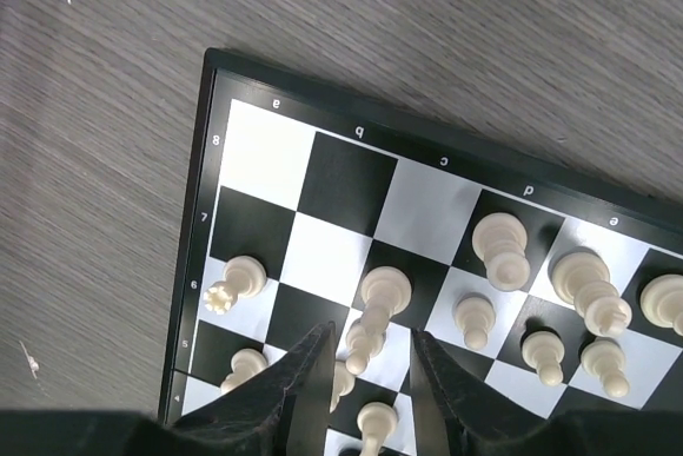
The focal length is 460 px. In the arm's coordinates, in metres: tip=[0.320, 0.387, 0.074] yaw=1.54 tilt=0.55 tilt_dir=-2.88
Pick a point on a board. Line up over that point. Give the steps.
Board: at (342, 177)
Where the gripper would land: (374, 327)
Error right in the image ~ -0.017 m
Error up in the image ~ 0.046 m
Image right, in the arm's axes = (cos(yaw), sin(yaw)) = (cos(1.54), sin(1.54)) = (0.031, 1.000)
Image up, in the arm's axes = (-sin(yaw), cos(yaw)) = (-1.000, 0.031)
Move = error right * image right + error up * image up = -0.017 * (0.031, 1.000) + 0.046 * (-1.000, 0.031) = (-0.047, -0.016) m
Goal = tip + move = (0.320, 0.387) + (-0.047, -0.016) = (0.273, 0.371) m
Distance to move = sqrt((-0.047)**2 + (-0.016)**2) = 0.050 m
Lined up before the move (within 0.02 m)? 0.050 >= 0.02, so no
